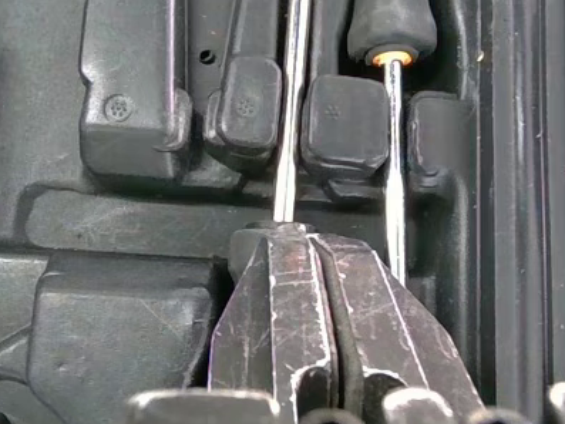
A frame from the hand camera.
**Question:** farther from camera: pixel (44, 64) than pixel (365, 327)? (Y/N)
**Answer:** Y

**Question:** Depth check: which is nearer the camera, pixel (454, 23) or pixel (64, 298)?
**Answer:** pixel (64, 298)

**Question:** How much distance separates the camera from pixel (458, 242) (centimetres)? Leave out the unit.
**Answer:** 12.1

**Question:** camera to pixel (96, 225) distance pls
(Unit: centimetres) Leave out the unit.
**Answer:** 12.8

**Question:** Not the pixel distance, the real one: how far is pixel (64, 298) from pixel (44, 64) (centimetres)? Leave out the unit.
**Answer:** 6.0

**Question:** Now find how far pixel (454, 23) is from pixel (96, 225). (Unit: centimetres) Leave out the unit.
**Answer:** 9.3

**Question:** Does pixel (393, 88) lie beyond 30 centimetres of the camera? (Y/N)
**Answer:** N

